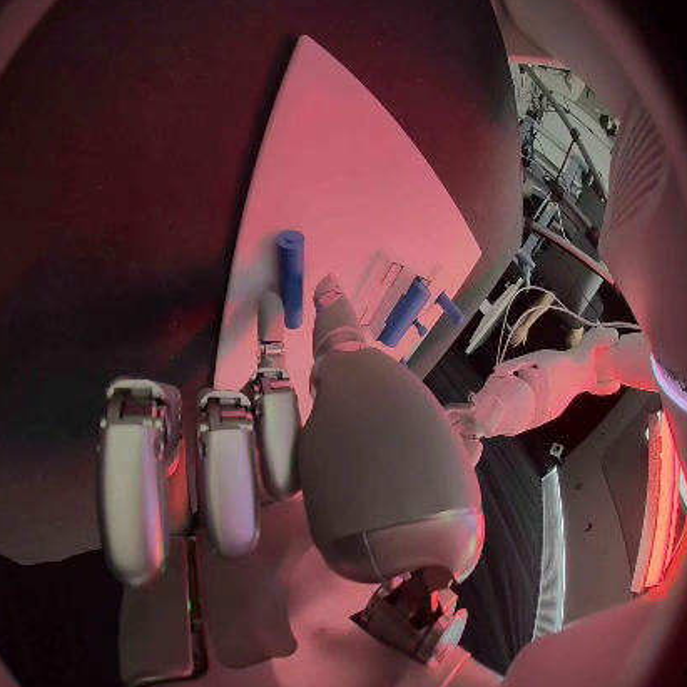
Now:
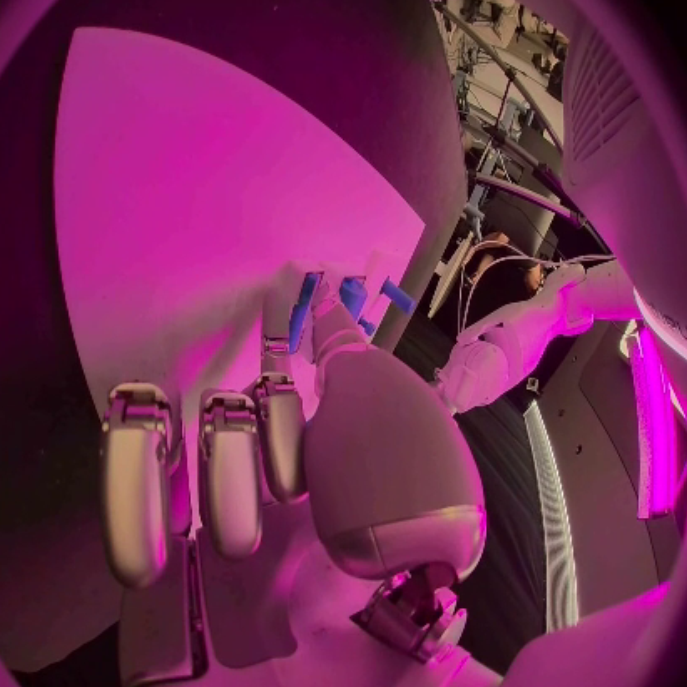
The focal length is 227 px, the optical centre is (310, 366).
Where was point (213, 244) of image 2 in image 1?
[343, 210]
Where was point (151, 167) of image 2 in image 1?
[325, 140]
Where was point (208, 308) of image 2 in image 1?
[326, 255]
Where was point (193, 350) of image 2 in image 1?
[305, 283]
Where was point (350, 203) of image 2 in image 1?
[429, 216]
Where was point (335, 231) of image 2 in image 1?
[415, 234]
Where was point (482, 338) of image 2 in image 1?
[516, 374]
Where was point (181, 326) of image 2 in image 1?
[306, 260]
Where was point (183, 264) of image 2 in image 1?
[323, 215]
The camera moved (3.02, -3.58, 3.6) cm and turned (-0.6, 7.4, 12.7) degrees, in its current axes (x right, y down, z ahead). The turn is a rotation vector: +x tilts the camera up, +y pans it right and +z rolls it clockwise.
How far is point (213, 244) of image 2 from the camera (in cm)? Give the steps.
Match in image 1: (343, 210)
Lens distortion: too large to triangulate
Estimated depth ≈ 9.0 cm
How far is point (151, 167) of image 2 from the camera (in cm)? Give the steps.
Match in image 1: (325, 140)
Lens distortion: too large to triangulate
Estimated depth ≈ 5.5 cm
